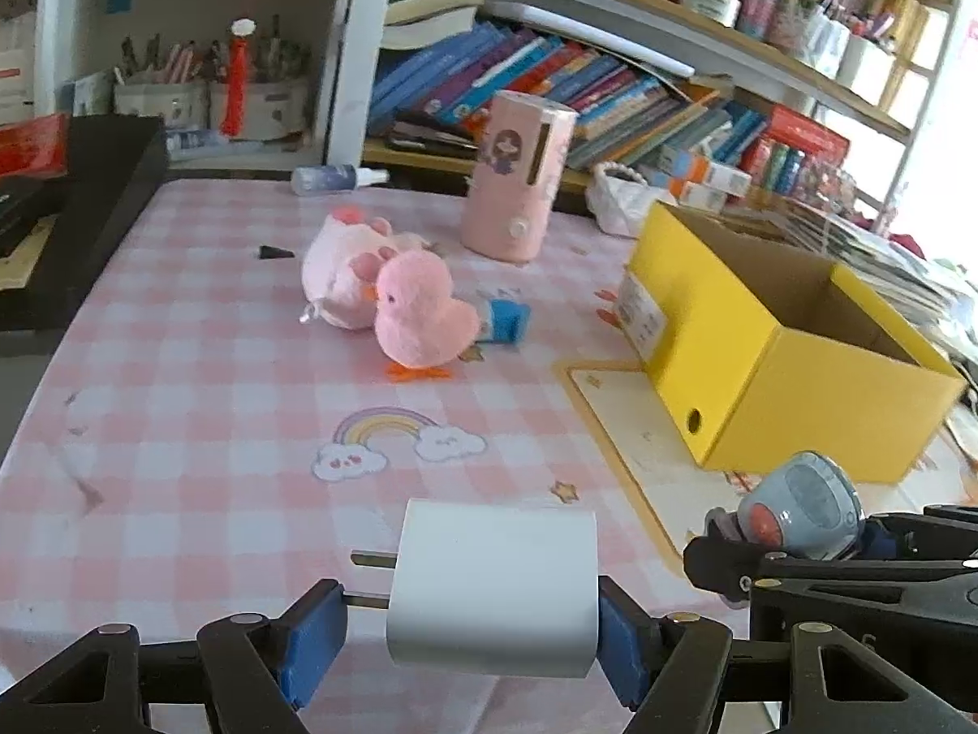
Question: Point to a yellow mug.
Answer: This photo doesn't show any yellow mug.

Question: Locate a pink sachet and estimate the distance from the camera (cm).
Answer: This photo doesn't show any pink sachet.

